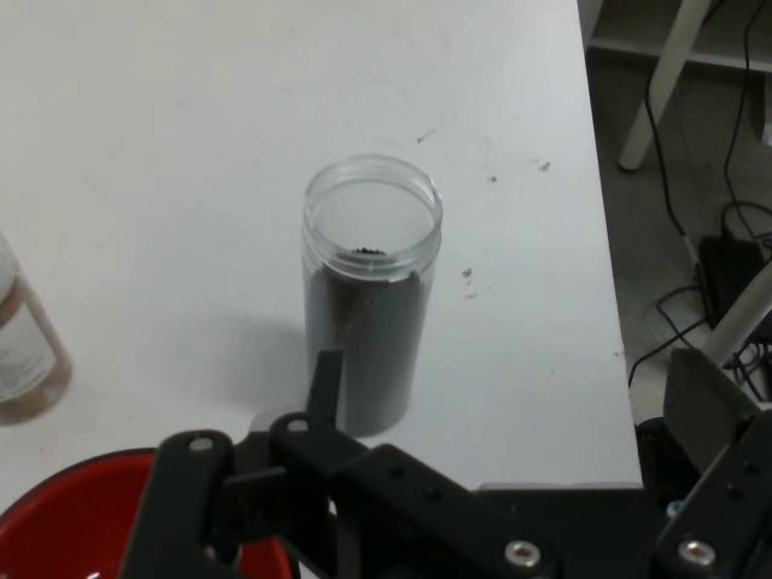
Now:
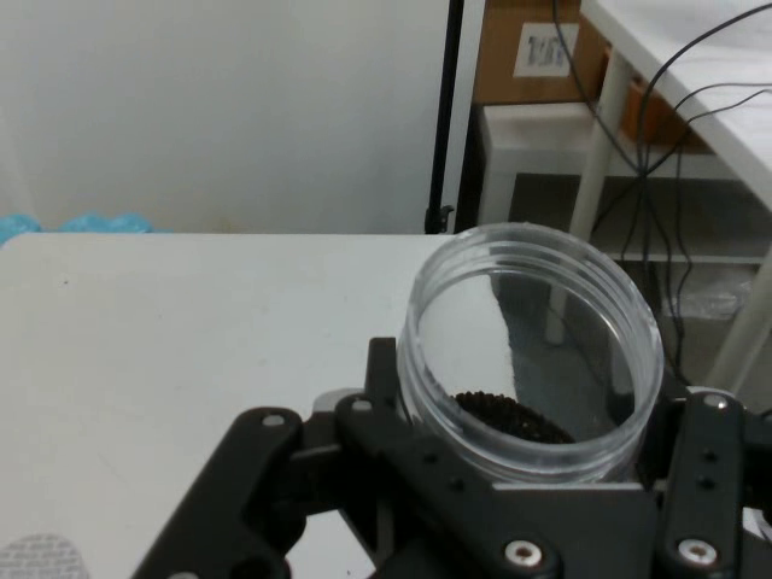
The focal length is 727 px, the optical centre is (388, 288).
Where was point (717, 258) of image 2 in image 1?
out of view
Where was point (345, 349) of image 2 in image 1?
[387, 86]
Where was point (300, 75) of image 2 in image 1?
out of view
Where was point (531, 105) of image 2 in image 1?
out of view
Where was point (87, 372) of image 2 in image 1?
[73, 73]
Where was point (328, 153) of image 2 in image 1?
out of view
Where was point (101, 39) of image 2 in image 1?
out of view
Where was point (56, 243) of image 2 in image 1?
out of view
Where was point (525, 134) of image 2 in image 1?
out of view
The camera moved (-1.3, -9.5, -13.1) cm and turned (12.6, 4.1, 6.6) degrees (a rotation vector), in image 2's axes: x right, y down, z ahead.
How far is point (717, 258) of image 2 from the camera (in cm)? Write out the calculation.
In image 1: out of view, so can't triangulate
Estimated depth ≈ 147.5 cm
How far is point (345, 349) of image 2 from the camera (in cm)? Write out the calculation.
In image 1: (387, 86)
Lens distortion: small
Without the rotation = (387, 86) rotated by (-12.6, -4.1, -6.6) degrees = (322, 254)
Shift in y = 254 - 349 = -95 px
Pixels from centre = 254 - 288 = -34 px
Depth = (focal length × move down - pixels from centre × move ahead) / shift = (727 × (-9.5) - (-34) × (-13.1)) / (-95) = (-6906.5 - 445.4) / (-95) = -7351.9 / (-95) = 77.4 cm
